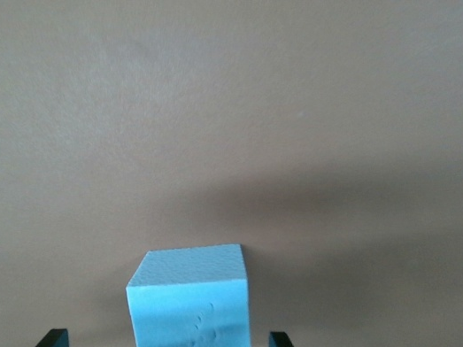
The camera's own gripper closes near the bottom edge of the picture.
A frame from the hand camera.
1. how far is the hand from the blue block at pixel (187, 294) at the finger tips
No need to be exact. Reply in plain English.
The blue block at pixel (187, 294) lies roughly 3cm from the fingertips.
